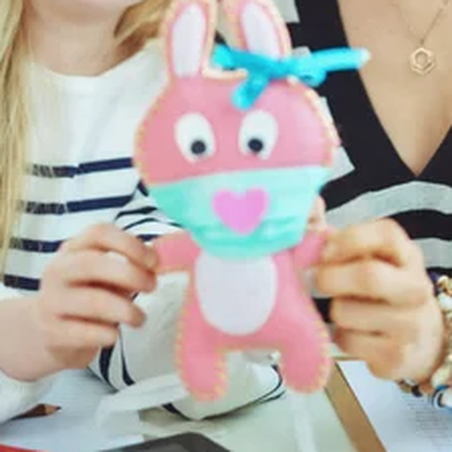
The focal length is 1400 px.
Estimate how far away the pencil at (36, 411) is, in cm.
101.3
